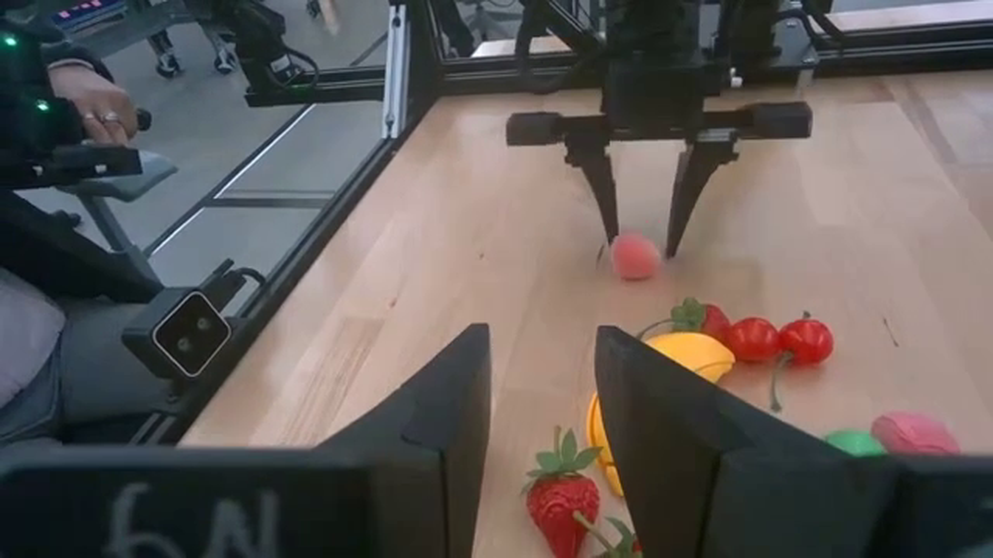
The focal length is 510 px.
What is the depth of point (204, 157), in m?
2.754
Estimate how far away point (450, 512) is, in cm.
6.4
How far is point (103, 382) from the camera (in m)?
0.650
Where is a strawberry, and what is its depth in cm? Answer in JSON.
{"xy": [563, 495], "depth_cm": 21.8}
